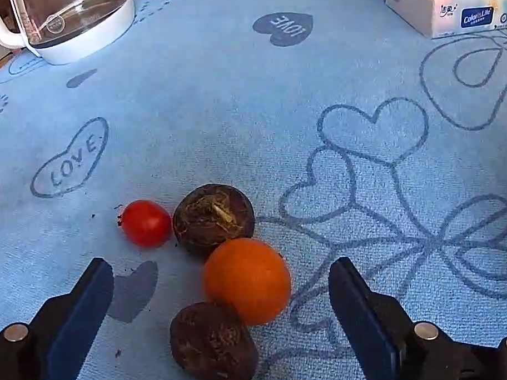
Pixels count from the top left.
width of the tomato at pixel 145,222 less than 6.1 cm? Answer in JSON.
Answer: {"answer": true}
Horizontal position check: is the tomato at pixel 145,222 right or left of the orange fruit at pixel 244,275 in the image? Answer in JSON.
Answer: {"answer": "left"}
